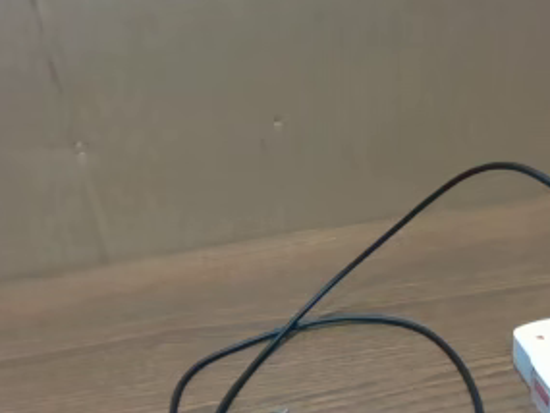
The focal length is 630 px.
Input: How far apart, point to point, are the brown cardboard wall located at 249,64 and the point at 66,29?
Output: Close to 16.5 cm.
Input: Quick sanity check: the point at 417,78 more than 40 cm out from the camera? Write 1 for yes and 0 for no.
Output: 1
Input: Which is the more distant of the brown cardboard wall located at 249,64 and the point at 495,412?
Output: The brown cardboard wall located at 249,64 is more distant.
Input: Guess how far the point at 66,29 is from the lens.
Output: That's 56.9 cm.
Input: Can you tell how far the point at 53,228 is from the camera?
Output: Estimated at 63.0 cm.
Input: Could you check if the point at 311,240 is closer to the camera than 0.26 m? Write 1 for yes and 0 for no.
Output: 0
